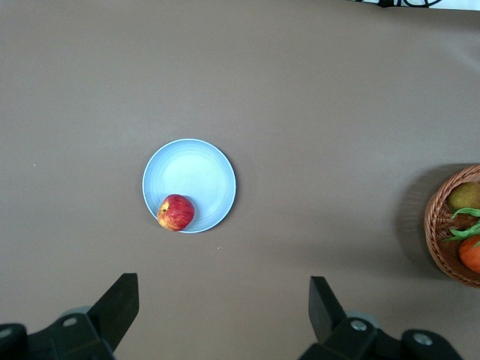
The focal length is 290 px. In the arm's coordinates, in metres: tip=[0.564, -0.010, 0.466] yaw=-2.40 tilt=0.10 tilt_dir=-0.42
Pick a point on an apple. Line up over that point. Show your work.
Apple: pixel (175, 213)
Going straight down, the gripper lands at: (246, 211)
Error right in the image ~ -0.139 m
Error up in the image ~ 0.005 m
Image right, in the arm's axes = (cos(yaw), sin(yaw)) = (cos(-2.40), sin(-2.40)) = (-0.737, -0.675)
Image up, in the arm's axes = (-sin(yaw), cos(yaw)) = (0.675, -0.737)
Move = error right * image right + error up * image up = -0.139 * (-0.737, -0.675) + 0.005 * (0.675, -0.737) = (0.106, 0.090) m
New position = tip + move = (0.564, -0.010) + (0.106, 0.090) = (0.670, 0.080) m
Length of the move = sqrt(0.106**2 + 0.090**2) = 0.139 m
Lined up to begin with (within 0.02 m)? 0.139 >= 0.02, so no
